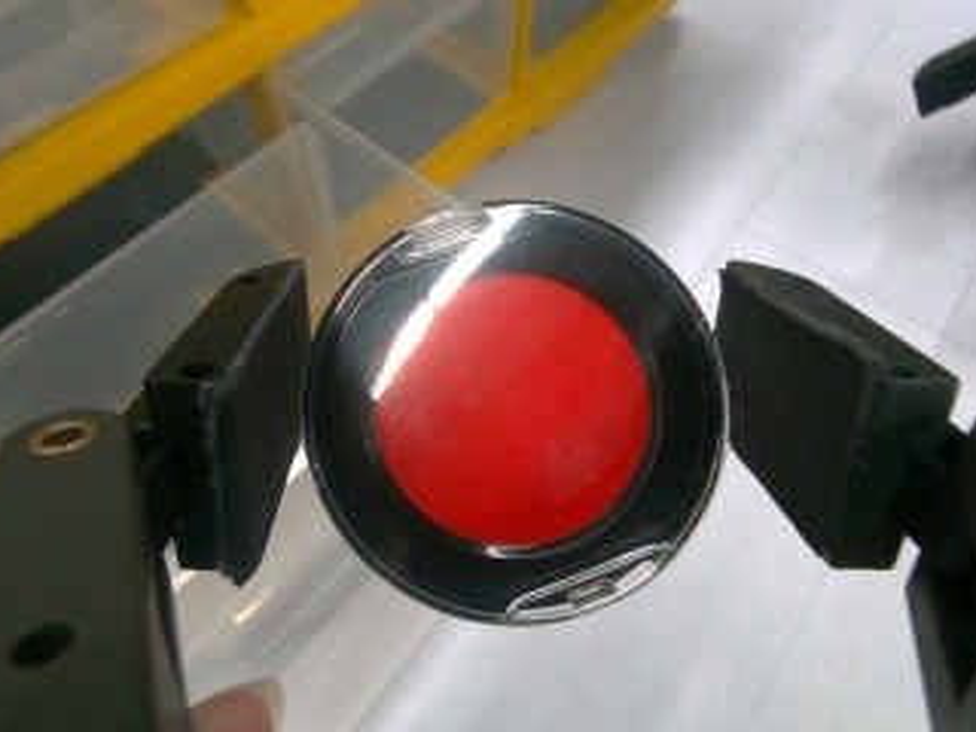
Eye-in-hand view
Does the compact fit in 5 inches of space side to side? Yes.
